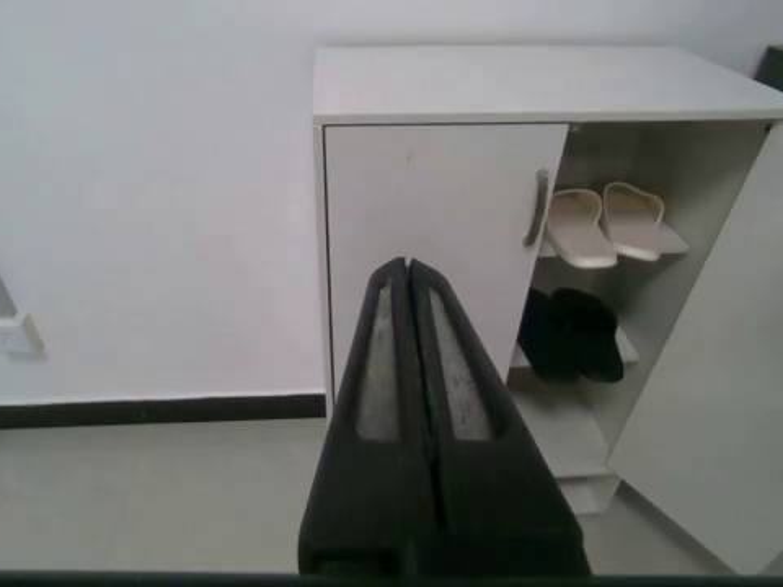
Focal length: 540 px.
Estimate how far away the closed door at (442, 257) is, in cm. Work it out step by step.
Actual span ~ 22.9 cm
Endpoints: (327, 259), (536, 257)
Span in the image = sqrt((536 - 327)**2 + (259 - 257)**2) = 209 px
Depth = focal length * actual span / span in the image = 540 * 22.9 / 209 = 59.2 cm
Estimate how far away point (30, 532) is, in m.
0.938
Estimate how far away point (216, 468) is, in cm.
102.9
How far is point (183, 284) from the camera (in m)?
0.904
